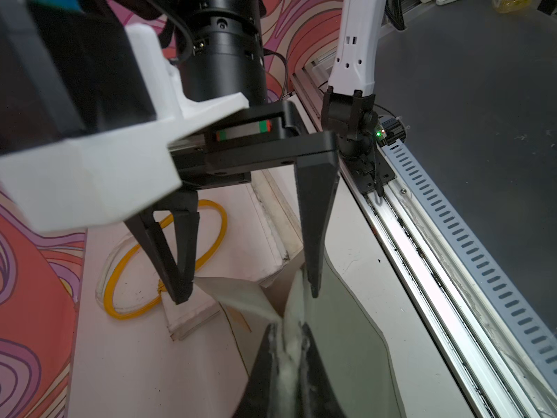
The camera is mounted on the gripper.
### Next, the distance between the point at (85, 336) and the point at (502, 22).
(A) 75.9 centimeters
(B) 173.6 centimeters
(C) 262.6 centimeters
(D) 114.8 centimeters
(D)

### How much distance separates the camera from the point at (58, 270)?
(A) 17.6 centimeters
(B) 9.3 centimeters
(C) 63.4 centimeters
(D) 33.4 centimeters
(C)

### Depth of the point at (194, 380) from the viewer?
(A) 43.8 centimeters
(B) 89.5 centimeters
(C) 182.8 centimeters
(A)

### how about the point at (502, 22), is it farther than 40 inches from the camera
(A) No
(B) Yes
(A)

